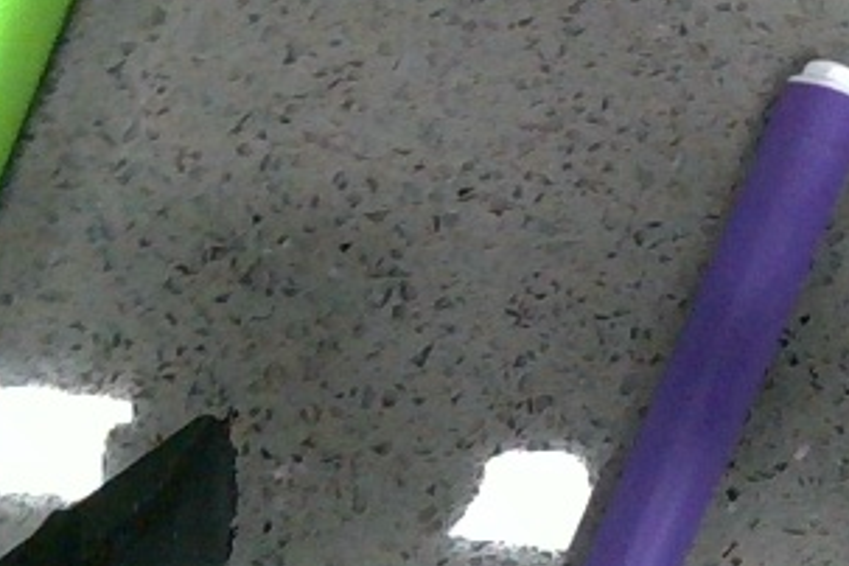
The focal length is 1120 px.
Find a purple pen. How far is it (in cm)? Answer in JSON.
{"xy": [690, 430], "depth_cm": 17.7}
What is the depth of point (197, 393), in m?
0.168
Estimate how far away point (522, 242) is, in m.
0.180
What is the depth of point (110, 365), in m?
0.166
